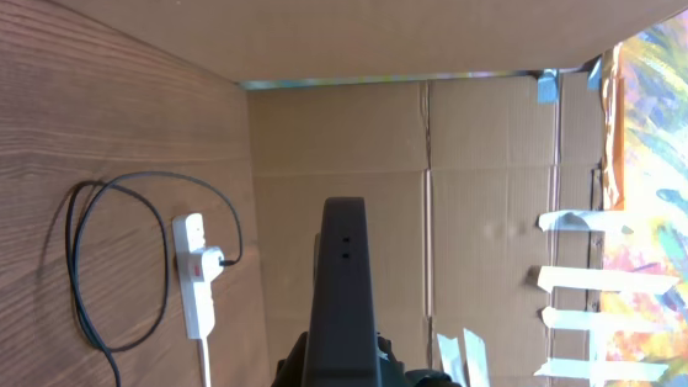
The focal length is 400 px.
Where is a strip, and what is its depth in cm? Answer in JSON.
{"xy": [565, 277], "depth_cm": 99.5}
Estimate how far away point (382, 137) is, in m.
0.978
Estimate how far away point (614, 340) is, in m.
1.010
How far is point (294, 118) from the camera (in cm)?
99.0
